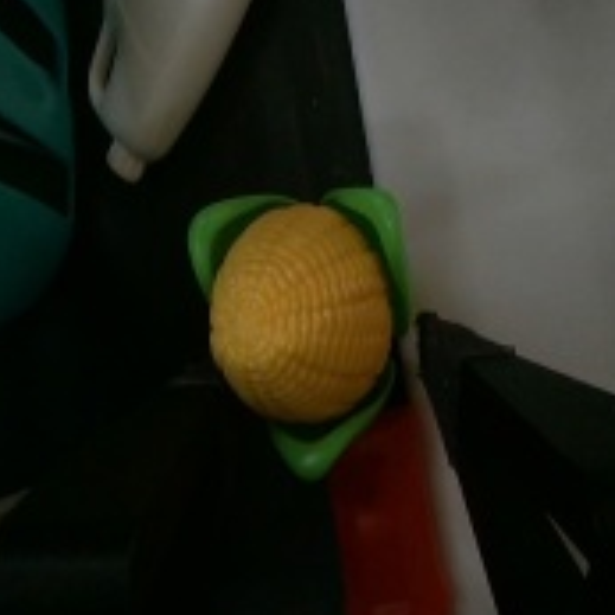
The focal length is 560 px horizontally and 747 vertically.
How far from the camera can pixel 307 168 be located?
0.180 meters

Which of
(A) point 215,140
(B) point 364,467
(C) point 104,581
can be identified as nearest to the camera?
(C) point 104,581

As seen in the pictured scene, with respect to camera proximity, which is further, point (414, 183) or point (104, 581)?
point (414, 183)

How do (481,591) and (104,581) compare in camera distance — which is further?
(481,591)

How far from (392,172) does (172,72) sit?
72 millimetres

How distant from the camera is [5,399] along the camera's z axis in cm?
20.7

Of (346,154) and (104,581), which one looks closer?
(104,581)

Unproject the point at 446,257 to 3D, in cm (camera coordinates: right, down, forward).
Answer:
(4.2, -1.1, 16.9)

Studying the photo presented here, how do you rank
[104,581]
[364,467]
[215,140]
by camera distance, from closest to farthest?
[104,581] < [364,467] < [215,140]

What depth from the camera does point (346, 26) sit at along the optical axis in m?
0.177

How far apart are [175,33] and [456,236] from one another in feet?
0.321

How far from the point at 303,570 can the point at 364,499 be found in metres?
0.043

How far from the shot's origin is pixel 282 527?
180 mm

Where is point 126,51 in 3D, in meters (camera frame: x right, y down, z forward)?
(-0.058, -0.061, 0.175)

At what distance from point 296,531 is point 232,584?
0.083 ft

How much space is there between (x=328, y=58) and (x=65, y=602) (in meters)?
0.143

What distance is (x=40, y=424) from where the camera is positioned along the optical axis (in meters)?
0.203

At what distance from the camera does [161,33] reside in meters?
0.170

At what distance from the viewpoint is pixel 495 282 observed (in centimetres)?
16.5

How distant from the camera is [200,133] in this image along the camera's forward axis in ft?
0.619

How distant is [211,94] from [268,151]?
2.6 centimetres

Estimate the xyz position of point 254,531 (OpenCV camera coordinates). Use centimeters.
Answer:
(-1.7, 5.4, 18.2)

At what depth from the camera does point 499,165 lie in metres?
0.165
